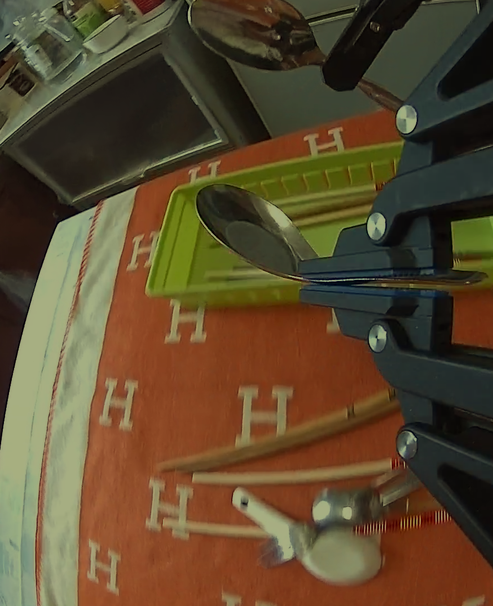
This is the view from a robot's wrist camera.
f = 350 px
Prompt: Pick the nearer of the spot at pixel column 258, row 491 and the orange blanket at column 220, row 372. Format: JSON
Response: {"answer": "spot at pixel column 258, row 491"}

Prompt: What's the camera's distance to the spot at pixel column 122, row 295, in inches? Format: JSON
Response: {"answer_in": 14.4}

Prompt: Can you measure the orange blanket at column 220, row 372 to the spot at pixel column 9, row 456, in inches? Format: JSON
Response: {"answer_in": 13.3}

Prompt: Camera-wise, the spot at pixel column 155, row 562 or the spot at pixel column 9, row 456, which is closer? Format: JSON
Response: {"answer": "spot at pixel column 155, row 562"}

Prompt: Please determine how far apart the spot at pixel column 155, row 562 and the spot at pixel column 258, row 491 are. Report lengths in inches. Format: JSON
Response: {"answer_in": 4.6}

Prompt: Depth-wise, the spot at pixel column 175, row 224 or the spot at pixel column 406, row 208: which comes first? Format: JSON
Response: {"answer": "spot at pixel column 406, row 208"}

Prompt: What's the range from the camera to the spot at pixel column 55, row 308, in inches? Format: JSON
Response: {"answer_in": 16.4}

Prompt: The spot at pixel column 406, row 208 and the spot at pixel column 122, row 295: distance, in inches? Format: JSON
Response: {"answer_in": 13.6}

